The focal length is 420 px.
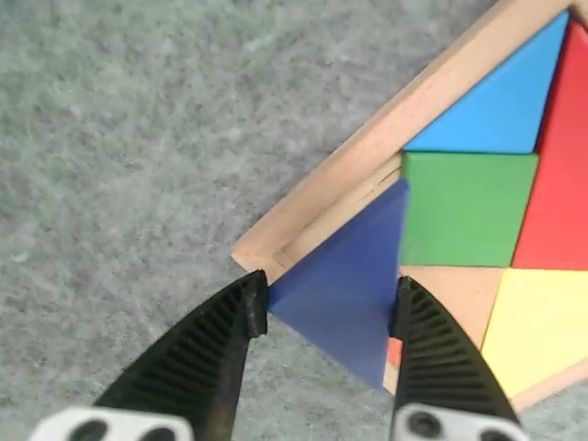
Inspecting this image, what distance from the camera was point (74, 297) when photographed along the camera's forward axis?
0.16 m

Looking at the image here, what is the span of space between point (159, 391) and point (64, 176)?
0.275 ft

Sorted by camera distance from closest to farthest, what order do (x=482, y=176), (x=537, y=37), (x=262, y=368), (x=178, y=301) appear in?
(x=537, y=37), (x=482, y=176), (x=178, y=301), (x=262, y=368)

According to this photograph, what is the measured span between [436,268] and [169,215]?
3.76 inches

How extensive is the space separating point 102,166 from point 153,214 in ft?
0.07

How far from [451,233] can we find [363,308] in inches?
1.68

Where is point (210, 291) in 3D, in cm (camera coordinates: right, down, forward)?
(-3.1, 3.0, 16.2)

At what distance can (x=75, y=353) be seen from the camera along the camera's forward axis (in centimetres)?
17.7

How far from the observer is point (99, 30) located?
0.11 m

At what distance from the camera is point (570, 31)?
0.347 ft

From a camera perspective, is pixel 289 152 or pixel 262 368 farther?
pixel 262 368

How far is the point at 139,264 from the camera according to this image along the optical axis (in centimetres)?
15.4

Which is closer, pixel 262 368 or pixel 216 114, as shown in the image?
pixel 216 114

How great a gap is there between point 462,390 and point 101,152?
0.386 feet

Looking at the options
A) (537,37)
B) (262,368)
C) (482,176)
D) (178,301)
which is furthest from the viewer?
(262,368)

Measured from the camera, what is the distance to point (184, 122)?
0.416ft

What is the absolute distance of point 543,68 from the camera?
111 mm

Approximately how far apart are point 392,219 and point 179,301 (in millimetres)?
97

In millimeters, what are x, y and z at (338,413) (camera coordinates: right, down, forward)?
(24, 97, 204)

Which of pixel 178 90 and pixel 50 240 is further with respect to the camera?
pixel 50 240

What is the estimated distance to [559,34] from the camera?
0.11m

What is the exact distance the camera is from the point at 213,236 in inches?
5.85

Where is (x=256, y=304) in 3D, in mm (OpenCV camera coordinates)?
(-9, 24, 114)
